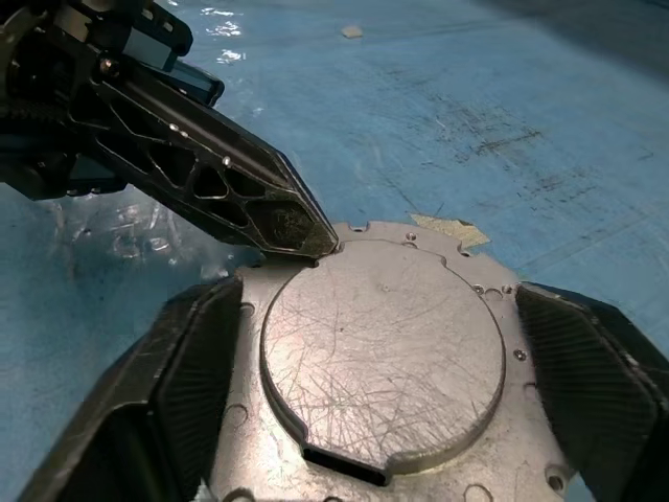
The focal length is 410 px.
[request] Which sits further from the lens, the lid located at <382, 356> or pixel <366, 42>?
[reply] pixel <366, 42>
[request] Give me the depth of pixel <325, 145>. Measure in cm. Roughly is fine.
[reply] 22 centimeters
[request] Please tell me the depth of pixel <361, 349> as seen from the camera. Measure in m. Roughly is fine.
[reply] 0.09 meters
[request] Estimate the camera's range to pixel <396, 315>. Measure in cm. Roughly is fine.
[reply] 9 centimeters
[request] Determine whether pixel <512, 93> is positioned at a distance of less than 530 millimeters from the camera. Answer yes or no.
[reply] yes
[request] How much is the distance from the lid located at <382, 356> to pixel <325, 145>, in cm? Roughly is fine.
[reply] 16 centimeters
